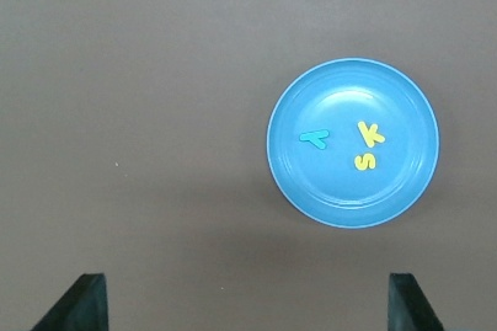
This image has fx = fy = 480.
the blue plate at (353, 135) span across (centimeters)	19.6
